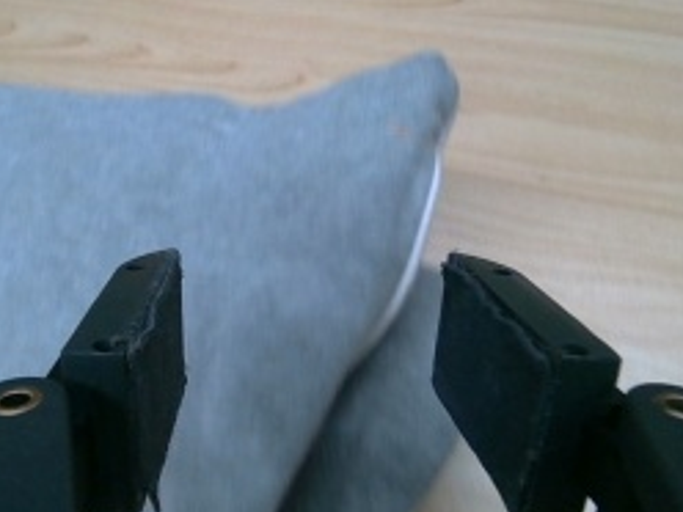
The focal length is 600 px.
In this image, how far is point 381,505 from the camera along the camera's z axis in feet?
0.516

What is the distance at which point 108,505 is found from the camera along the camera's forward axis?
69mm

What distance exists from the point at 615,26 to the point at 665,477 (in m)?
0.232

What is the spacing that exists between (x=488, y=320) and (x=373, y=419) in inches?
3.52

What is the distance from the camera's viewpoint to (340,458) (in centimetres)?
16.3

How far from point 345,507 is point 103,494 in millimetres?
100

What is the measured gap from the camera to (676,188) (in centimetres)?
20.7

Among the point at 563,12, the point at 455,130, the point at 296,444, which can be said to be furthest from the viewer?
the point at 563,12

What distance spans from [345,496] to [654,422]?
4.20 inches

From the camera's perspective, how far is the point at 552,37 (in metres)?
0.250

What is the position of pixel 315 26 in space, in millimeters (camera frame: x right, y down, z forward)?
(-13, -102, 269)

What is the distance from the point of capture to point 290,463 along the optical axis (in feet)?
0.480

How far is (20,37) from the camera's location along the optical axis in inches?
11.45

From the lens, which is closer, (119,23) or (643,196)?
(643,196)

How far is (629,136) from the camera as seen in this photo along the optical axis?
8.67 inches

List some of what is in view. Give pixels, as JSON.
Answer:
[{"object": "cloth", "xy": [92, 240]}]

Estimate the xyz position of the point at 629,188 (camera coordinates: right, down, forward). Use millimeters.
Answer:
(92, -22, 209)

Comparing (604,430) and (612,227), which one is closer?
(604,430)
